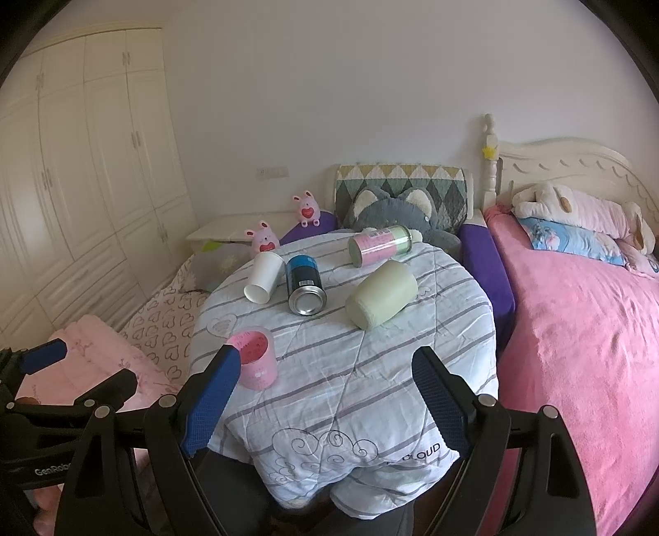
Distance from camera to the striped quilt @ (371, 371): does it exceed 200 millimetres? Yes.
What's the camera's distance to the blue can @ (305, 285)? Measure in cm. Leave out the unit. 41.1
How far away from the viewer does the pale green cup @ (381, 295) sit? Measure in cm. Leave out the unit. 36.6
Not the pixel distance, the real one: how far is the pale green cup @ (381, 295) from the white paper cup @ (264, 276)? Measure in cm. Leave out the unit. 22.1
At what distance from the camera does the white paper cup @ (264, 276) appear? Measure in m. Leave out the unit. 0.464
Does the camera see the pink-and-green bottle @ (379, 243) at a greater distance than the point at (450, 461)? Yes.
